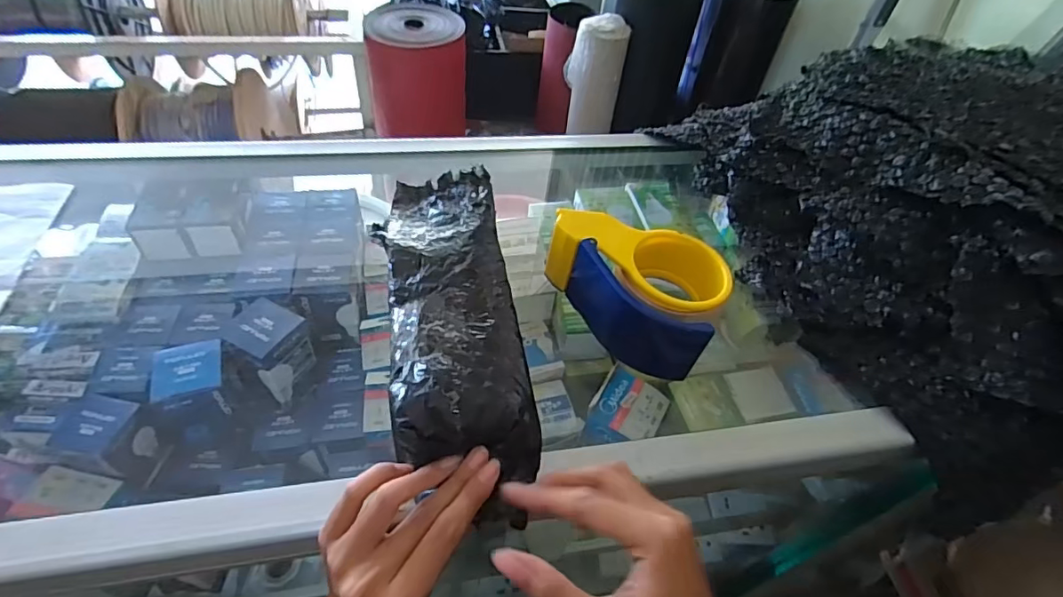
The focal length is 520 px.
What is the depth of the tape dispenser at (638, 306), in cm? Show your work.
Opposite edges: (547, 254), (727, 300)
True span ≈ 14.3 cm
Apparent span = √((727 - 547)² + (300 - 254)²) = 186 px
Depth = focal length · true span / apparent span = 520 · 14.3 / 186 = 40.0 cm
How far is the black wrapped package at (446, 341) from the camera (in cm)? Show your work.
Opposite edges: (459, 170), (503, 481)
True span ≈ 20.9 cm
Apparent span = √((503 - 459)² + (481 - 170)²) = 314 px
Depth = focal length · true span / apparent span = 520 · 20.9 / 314 = 34.6 cm
